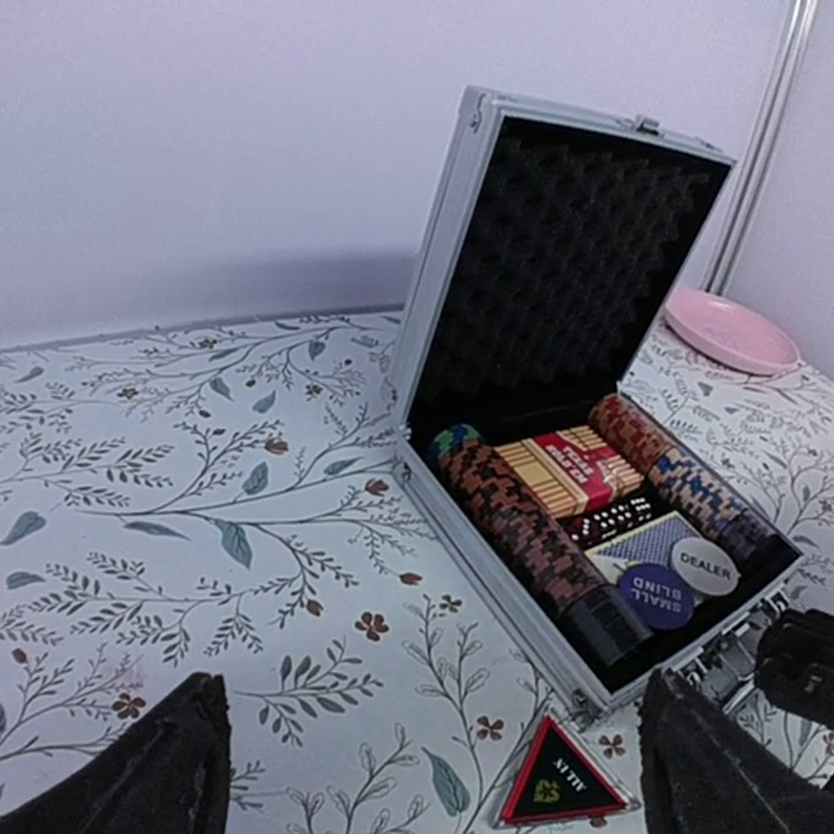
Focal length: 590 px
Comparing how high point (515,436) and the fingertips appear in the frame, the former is higher.
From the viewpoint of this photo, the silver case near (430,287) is 30.6 cm away.
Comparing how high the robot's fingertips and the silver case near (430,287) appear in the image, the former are lower.
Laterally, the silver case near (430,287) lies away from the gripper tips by 0.4 cm left.
